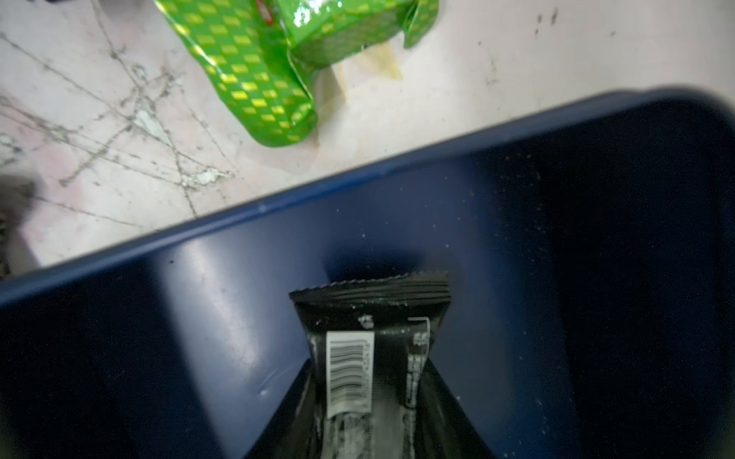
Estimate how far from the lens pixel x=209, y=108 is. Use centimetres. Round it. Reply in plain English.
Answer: Close to 9 centimetres.
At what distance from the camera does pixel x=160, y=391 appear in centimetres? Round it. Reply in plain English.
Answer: Close to 10 centimetres.
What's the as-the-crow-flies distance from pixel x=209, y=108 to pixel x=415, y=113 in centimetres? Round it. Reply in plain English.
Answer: About 7 centimetres, straight-line.
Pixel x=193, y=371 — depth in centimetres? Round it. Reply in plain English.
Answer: The camera is 10 centimetres from pixel x=193, y=371.
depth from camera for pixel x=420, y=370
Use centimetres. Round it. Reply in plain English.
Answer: 7 centimetres.
